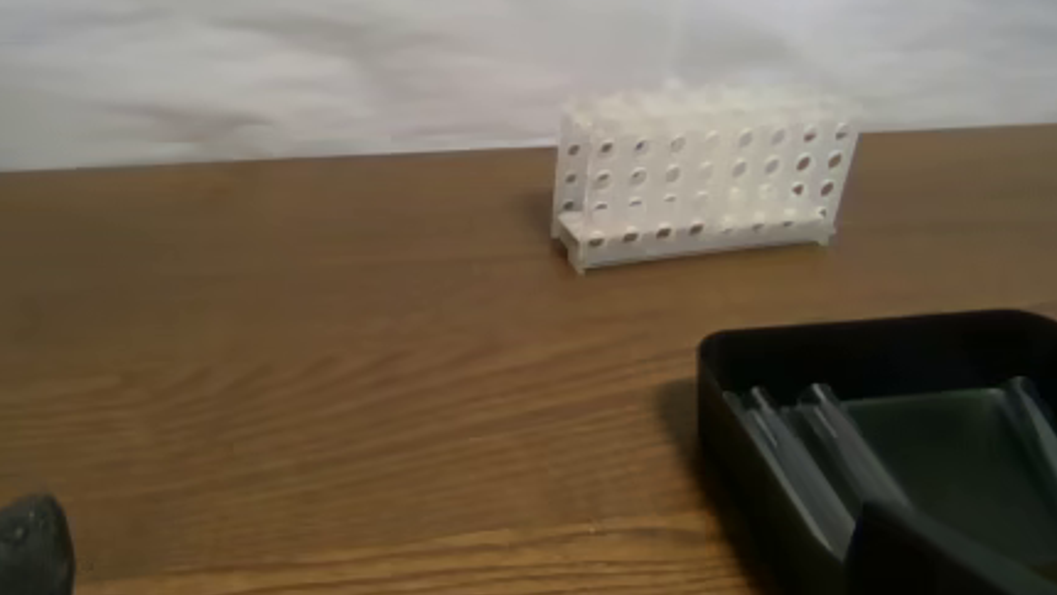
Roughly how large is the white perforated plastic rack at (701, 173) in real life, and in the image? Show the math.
Actual span ≈ 18.2 cm
Opposite edges: (556, 188), (851, 155)
Span in pixels = √((851 − 556)² + (188 − 155)²) = 297 px
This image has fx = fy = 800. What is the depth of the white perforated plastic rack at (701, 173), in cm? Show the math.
Depth = focal length × actual span ÷ span in pixels = 800 × 18.2 ÷ 297 = 49.0 cm
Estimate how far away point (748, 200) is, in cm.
48.8
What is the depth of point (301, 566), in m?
0.296
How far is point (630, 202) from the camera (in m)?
0.475
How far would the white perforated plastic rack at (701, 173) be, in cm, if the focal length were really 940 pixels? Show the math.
Depth = focal length × actual span ÷ span in pixels = 940 × 18.2 ÷ 297 = 57.6 cm
